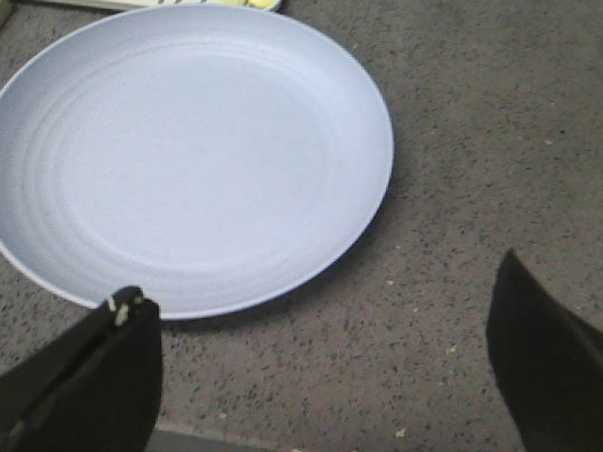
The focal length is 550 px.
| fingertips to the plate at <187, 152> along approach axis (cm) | 22 |
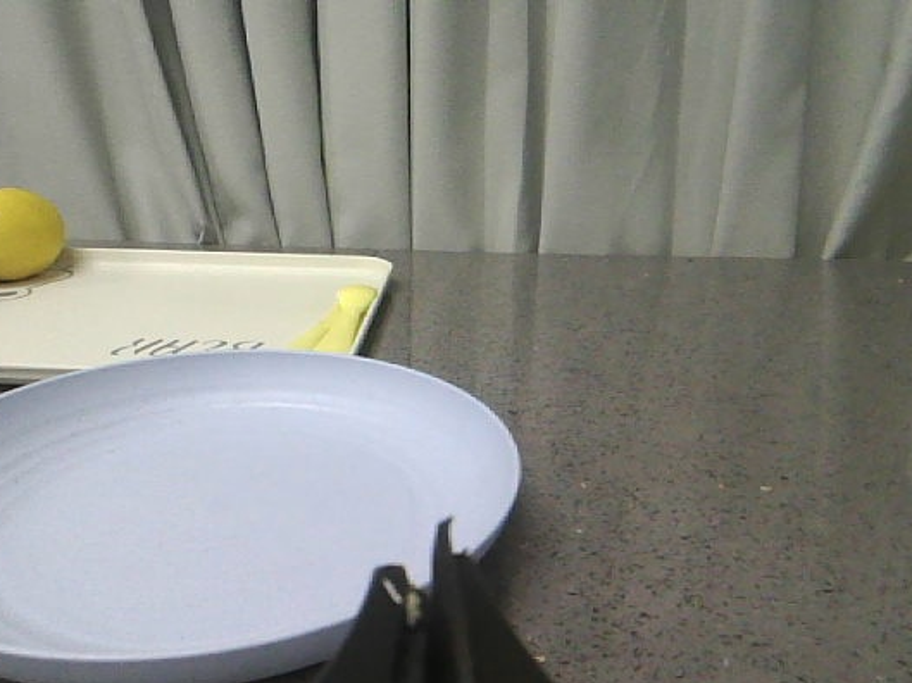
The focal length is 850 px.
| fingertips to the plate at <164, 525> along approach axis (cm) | 18 |
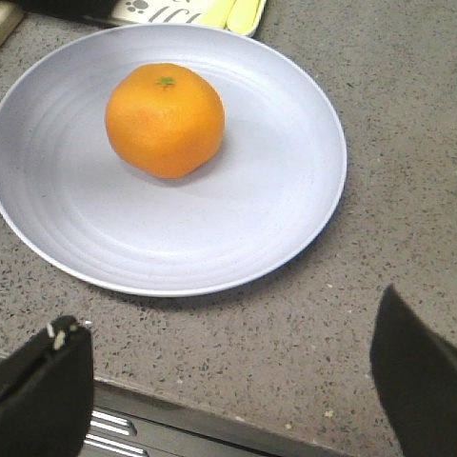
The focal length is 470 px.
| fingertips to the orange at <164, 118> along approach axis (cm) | 18 |
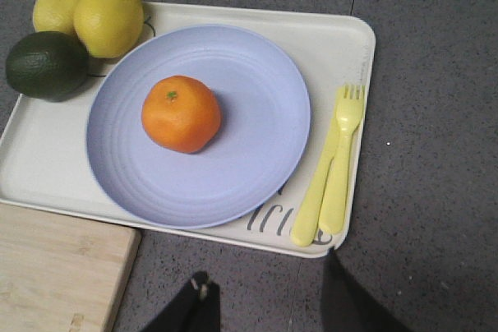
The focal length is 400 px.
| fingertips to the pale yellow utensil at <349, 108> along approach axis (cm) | 30 |
